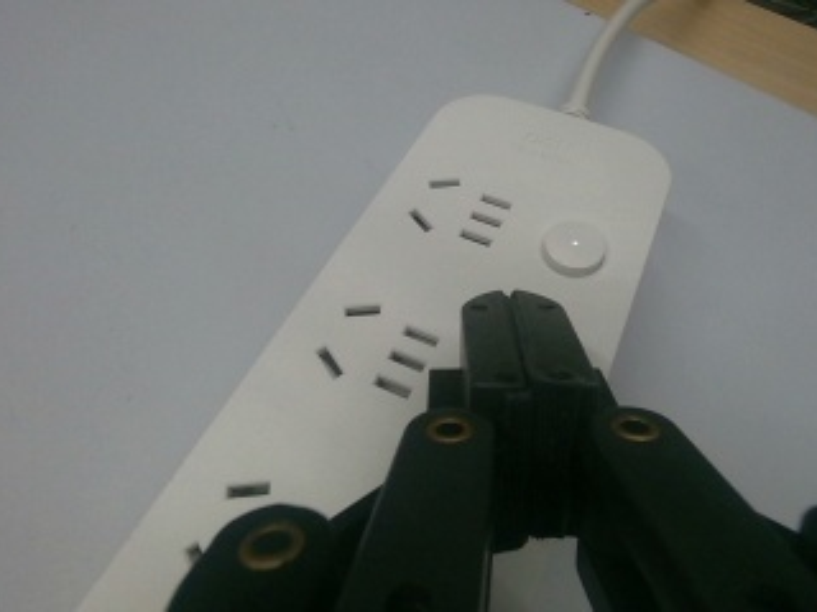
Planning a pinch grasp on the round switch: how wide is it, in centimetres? about 1.5cm
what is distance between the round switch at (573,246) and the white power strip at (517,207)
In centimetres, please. about 1.8cm
